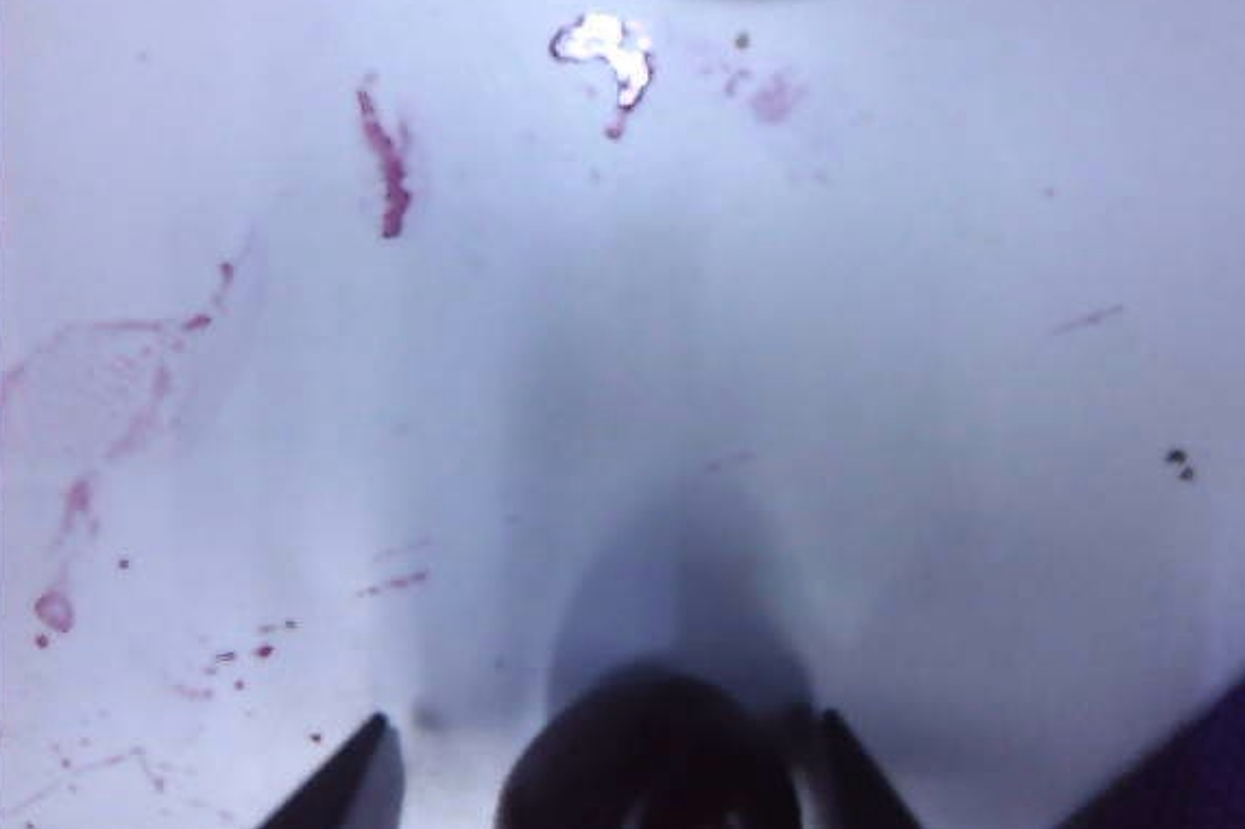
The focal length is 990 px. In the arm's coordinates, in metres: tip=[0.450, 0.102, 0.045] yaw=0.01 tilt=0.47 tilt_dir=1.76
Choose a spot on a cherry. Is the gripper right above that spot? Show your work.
Cherry: at (646, 773)
Going straight down, the gripper lands at: (606, 719)
Error right in the picture ≈ 0.005 m
Error up in the picture ≈ -0.001 m
Picture right, in the arm's axes = (cos(yaw), sin(yaw)) = (cos(0.01), sin(0.01)) = (1.000, 0.010)
Picture up, in the arm's axes = (-sin(yaw), cos(yaw)) = (-0.010, 1.000)
Move = error right · picture right + error up · picture up = 0.005 · (1.000, 0.010) + (-0.001) · (-0.010, 1.000) = (0.005, -0.001) m
New position = tip + move = (0.450, 0.102) + (0.005, -0.001) = (0.455, 0.101) m
Distance to move = √(0.005² + (-0.001)²) = 0.005 m
Lined up (within 0.02 m)? 0.005 < 0.02, so yes
